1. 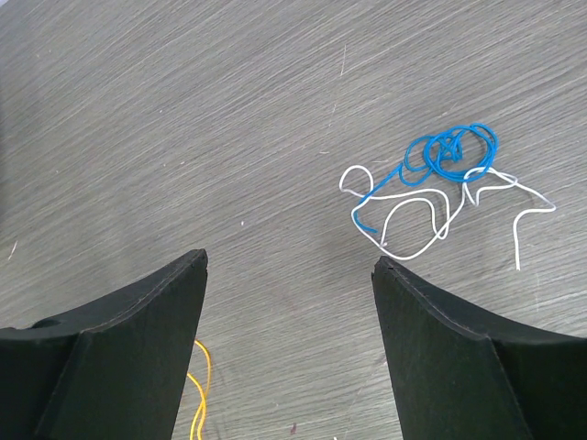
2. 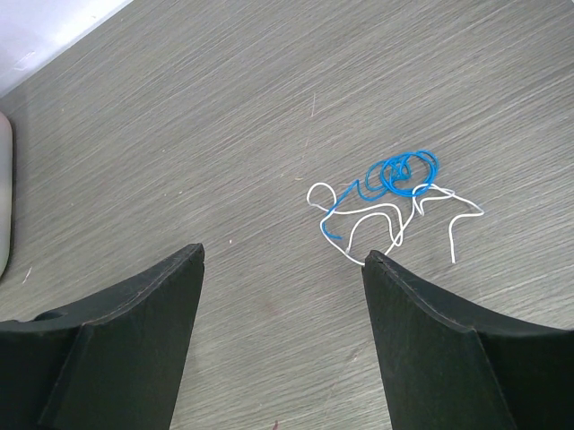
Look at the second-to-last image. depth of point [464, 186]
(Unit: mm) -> About 257 mm
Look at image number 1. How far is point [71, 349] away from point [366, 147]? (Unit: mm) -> About 261 mm
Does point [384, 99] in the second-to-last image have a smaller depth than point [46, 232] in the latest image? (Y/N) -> Y
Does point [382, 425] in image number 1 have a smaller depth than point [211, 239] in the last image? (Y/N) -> Y
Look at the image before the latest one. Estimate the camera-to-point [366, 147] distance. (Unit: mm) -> About 290 mm
